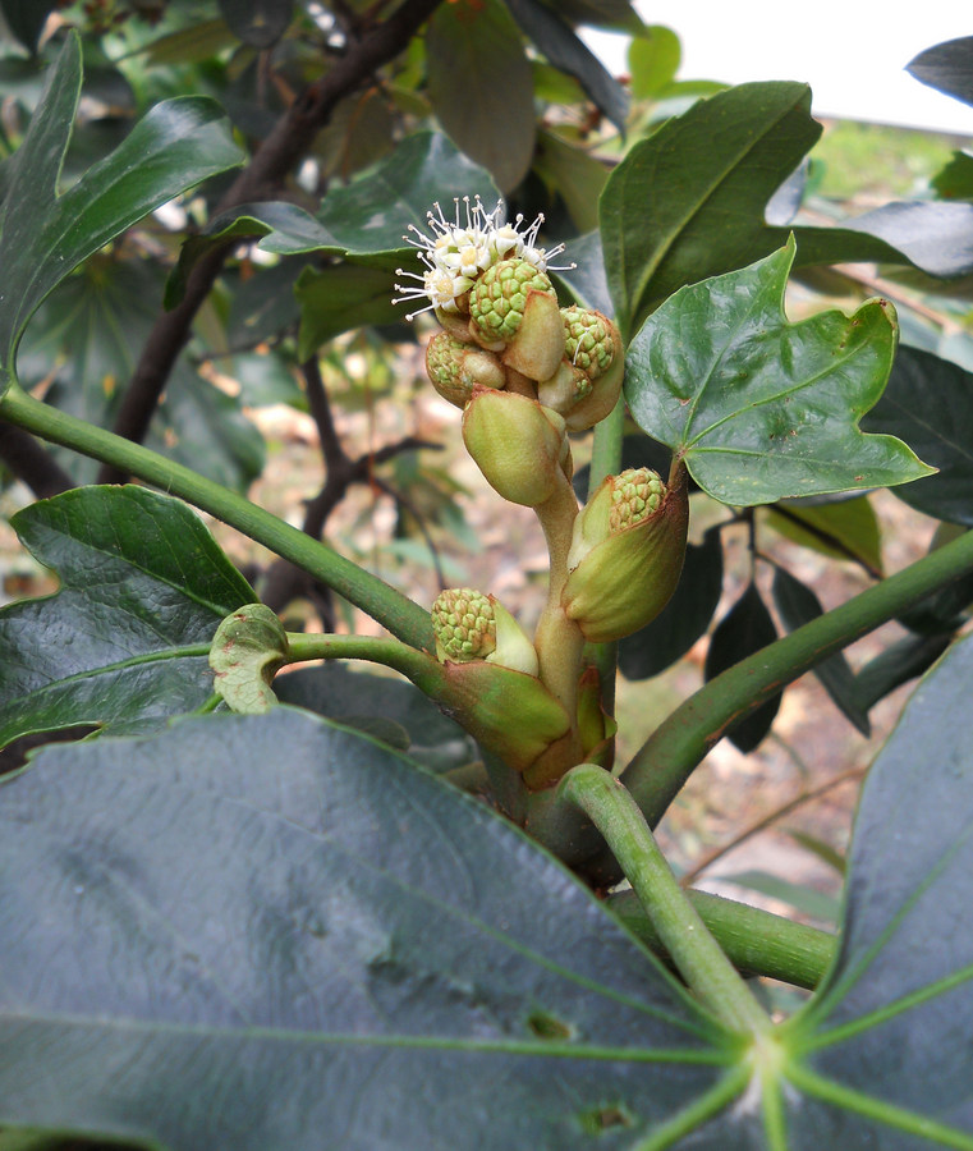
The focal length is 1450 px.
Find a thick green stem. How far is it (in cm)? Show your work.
Position in the image: (664, 899)
Endpoints: (579, 766), (751, 1032)
Size in the image = sqrt((751 - 579)**2 + (1032 - 766)**2) = 317 px
Real size ~ 5.6 cm
Depth = focal length * real size / size in the image = 1450 * 5.6 / 317 = 25.6 cm
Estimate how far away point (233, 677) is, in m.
0.274
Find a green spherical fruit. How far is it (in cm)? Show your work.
Position in the image: (504, 299)
Endpoints: (477, 338), (531, 264)
Size in the image = sqrt((531 - 477)**2 + (338 - 264)**2) = 92 px
Real size ~ 1.8 cm
Depth = focal length * real size / size in the image = 1450 * 1.8 / 92 = 28.4 cm
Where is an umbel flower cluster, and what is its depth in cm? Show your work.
Position in the image: (529, 464)
Endpoints: (499, 203), (576, 761)
Size in the image = sqrt((576 - 499)**2 + (761 - 203)**2) = 563 px
Real size ~ 11.4 cm
Depth = focal length * real size / size in the image = 1450 * 11.4 / 563 = 29.4 cm
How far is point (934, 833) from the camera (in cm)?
24.8
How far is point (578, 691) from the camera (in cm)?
31.1
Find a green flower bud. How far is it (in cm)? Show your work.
Position in the image: (625, 554)
Endpoints: (592, 641), (656, 475)
Size in the image = sqrt((656 - 592)**2 + (641 - 475)**2) = 178 px
Real size ~ 3.5 cm
Depth = focal length * real size / size in the image = 1450 * 3.5 / 178 = 28.5 cm
